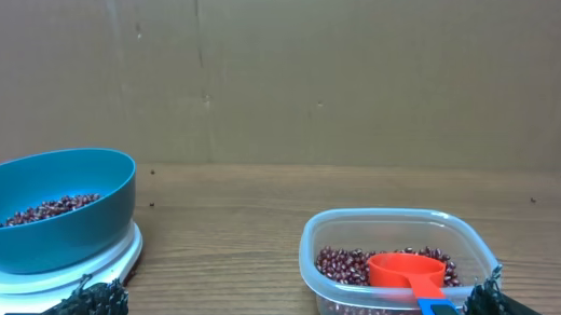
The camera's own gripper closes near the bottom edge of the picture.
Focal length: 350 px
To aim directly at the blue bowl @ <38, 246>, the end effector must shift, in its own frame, down.
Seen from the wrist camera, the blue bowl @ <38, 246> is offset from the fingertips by 22 cm to the left.
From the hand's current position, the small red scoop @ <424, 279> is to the right.
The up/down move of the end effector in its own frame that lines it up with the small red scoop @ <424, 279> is 11 cm down.
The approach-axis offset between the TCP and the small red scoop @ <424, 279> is 14 cm.
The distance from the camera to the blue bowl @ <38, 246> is 29 cm.
